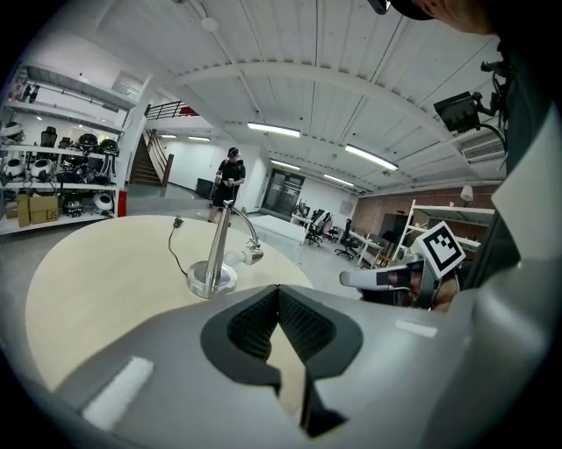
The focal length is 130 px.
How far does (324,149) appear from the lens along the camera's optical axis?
336.1 cm

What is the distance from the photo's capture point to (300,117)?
2.398 meters

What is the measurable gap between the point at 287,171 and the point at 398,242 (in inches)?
166.95

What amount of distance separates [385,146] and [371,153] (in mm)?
461

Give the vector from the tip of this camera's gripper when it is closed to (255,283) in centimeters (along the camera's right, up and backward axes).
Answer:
(-8.5, -16.4, -32.0)

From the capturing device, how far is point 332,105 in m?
1.734

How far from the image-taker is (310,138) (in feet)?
10.440

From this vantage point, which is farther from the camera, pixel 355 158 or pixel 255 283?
pixel 355 158

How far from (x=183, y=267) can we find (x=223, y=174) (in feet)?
8.238

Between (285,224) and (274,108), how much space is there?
255.0 cm

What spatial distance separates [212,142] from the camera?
4.590 metres

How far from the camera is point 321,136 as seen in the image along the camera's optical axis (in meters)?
2.879

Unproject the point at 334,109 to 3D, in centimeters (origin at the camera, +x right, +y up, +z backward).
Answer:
(99.8, 197.4, -180.1)

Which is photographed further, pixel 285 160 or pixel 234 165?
pixel 285 160

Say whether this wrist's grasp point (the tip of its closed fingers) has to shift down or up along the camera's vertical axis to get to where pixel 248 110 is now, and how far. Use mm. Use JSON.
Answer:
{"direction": "up", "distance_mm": 2731}

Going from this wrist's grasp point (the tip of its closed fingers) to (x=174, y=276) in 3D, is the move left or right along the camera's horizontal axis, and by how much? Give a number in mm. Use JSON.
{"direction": "left", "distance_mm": 312}

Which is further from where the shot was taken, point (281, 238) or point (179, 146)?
point (179, 146)

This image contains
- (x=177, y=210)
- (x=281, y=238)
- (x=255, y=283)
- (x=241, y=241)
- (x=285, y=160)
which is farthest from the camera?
(x=285, y=160)

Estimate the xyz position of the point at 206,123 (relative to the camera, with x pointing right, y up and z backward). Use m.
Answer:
(-2.398, 3.357, -3.584)

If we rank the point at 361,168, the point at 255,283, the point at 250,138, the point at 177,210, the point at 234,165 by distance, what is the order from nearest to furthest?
the point at 255,283 < the point at 234,165 < the point at 177,210 < the point at 361,168 < the point at 250,138

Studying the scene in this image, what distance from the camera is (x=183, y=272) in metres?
0.345

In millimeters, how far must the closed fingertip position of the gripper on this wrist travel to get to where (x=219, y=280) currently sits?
318

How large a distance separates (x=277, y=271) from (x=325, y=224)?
12.740 feet

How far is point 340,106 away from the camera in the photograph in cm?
167.7

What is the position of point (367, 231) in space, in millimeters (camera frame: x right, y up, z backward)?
(3469, -412, -4505)

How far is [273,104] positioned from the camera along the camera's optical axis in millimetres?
2207

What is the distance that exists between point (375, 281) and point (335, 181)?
5.305 metres
